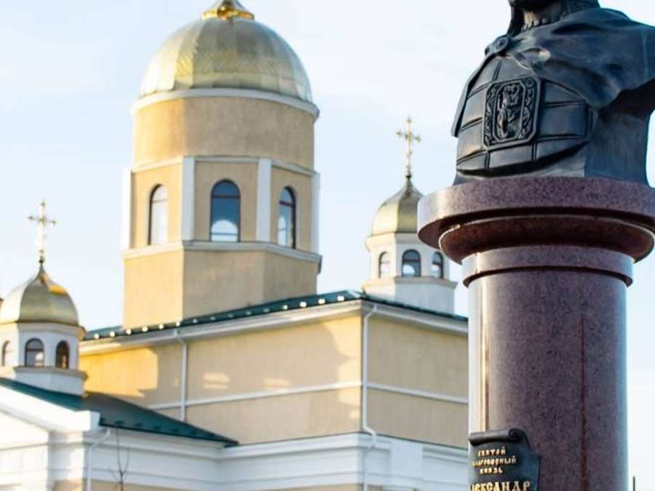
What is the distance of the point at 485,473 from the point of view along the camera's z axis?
1037cm

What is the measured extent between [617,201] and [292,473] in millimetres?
28429

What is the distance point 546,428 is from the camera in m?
10.3

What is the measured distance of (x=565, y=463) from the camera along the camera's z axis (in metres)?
10.3

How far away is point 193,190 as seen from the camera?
4268 centimetres

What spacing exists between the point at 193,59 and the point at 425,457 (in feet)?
36.2

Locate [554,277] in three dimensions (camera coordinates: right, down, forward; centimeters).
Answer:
(124, 17, 1053)

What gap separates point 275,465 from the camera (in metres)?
38.7

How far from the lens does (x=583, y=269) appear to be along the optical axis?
415 inches

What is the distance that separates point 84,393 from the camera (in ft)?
140

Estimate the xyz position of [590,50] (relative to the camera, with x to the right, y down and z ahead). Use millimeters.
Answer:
(1472, -1091, 10833)

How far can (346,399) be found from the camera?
37932 mm

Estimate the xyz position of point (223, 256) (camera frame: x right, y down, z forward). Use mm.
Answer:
(-2257, 238, 42207)

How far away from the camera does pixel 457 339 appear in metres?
39.9

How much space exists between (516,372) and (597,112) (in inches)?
60.6

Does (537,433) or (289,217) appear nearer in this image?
(537,433)

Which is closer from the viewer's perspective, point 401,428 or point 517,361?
point 517,361

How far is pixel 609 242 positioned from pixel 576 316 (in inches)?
18.7

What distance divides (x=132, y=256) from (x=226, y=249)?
8.38ft

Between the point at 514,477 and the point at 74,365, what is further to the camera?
the point at 74,365

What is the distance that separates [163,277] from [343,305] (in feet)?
20.1
